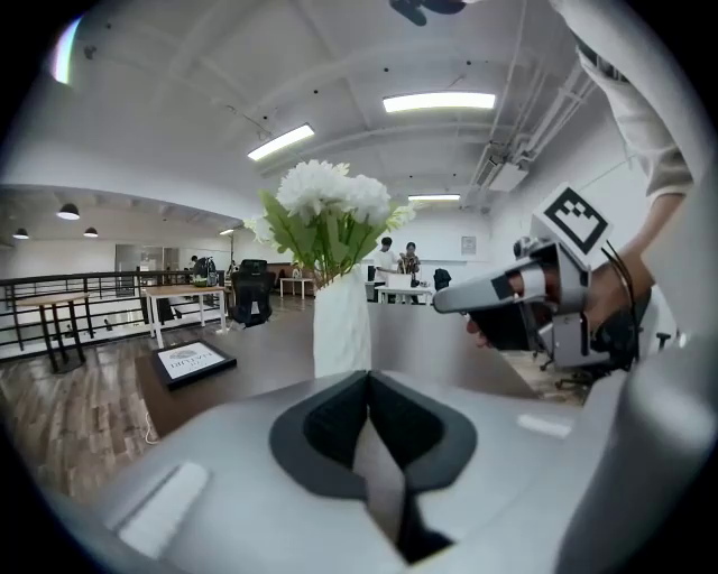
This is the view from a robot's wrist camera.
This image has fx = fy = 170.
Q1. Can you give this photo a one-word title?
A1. Bouquet

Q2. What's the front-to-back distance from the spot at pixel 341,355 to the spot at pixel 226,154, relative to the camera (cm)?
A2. 214.5cm

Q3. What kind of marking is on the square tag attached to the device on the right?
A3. It has a blocky black-and-white pattern, like a fiducial marker.

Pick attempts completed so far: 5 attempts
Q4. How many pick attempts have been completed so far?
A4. So far, 5 attempts have been completed.

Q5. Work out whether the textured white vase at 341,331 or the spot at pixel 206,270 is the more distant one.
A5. the spot at pixel 206,270

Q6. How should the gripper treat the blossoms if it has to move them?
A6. Gently, without squeezing the petals.

